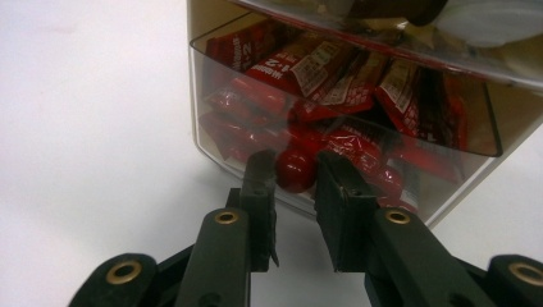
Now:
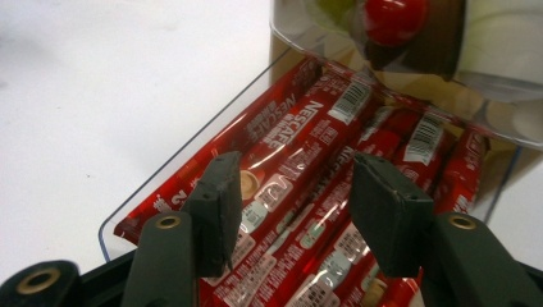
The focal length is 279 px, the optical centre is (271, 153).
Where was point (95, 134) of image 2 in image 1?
out of view
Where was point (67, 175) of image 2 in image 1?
out of view
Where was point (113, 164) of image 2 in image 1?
out of view
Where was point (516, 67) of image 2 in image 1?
out of view
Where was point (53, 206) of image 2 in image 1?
out of view
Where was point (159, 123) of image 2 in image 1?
[46, 140]
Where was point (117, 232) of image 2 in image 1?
moved
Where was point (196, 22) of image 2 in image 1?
[101, 25]
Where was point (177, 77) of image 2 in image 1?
[74, 84]
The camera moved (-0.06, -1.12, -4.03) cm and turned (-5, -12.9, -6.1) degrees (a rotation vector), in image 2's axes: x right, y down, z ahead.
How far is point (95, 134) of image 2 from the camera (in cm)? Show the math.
Same point in image 1: out of view, so can't triangulate
Depth by eye ≈ 22.5 cm
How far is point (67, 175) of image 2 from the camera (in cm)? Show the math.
Same point in image 1: out of view, so can't triangulate
Depth by eye ≈ 19.9 cm
